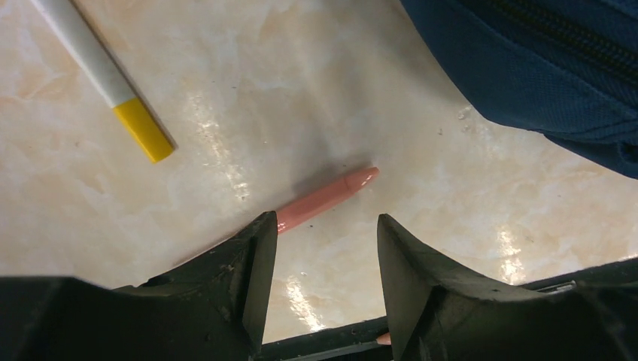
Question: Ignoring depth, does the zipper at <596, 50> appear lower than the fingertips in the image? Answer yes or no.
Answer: no

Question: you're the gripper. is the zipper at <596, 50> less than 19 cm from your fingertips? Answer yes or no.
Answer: yes

